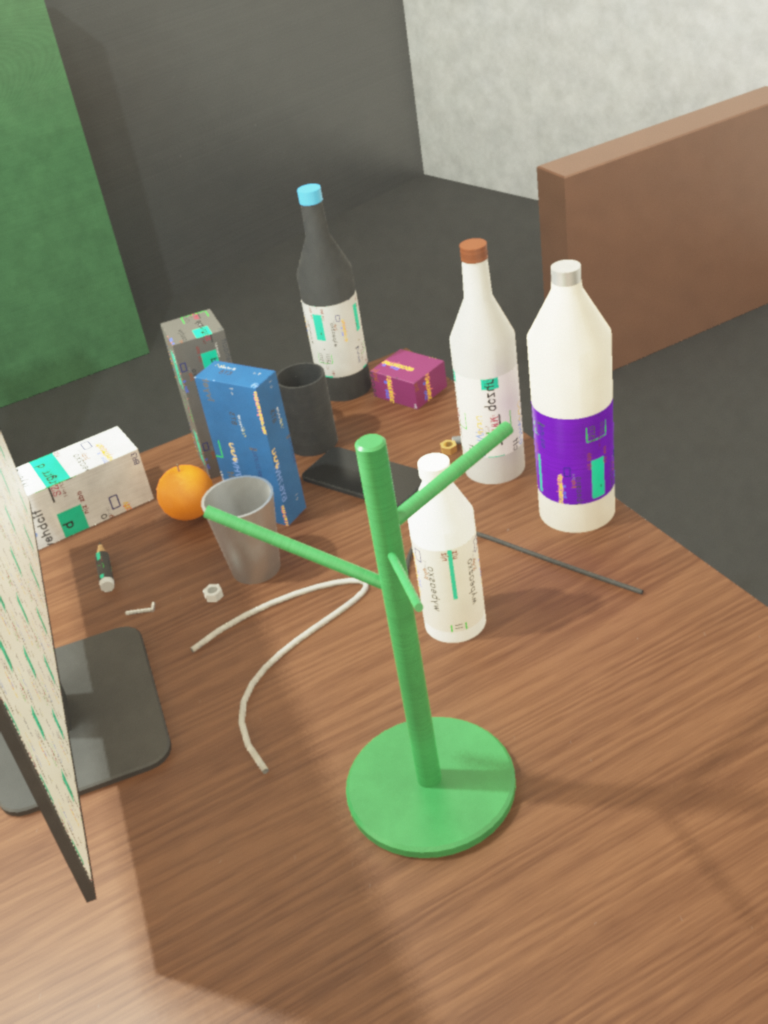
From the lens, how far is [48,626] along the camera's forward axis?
1126mm

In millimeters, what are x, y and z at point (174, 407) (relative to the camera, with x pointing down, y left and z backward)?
(-321, 643, -3419)

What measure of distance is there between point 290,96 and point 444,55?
0.649 m

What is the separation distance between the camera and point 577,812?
3.196 ft

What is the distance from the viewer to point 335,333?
153.1 centimetres

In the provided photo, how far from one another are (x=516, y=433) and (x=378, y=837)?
56.6cm

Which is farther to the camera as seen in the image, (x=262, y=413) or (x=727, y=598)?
(x=262, y=413)

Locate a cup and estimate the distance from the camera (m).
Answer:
(238, 546), 1.249 m

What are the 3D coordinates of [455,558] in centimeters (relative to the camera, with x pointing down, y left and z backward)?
(4.6, -7.1, -110.1)

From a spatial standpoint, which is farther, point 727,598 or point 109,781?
point 727,598

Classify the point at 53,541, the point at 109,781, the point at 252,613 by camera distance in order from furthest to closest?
1. the point at 53,541
2. the point at 252,613
3. the point at 109,781

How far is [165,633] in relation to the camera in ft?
4.079

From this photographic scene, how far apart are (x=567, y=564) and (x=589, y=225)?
1.911 meters

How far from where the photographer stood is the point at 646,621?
1.152 m

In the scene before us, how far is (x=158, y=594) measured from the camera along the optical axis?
1.301 metres

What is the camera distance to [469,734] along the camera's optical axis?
3.427ft

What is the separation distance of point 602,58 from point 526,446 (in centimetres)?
281.8

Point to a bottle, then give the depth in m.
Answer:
[447, 560], 1.100 m

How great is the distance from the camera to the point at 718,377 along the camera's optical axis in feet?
10.243
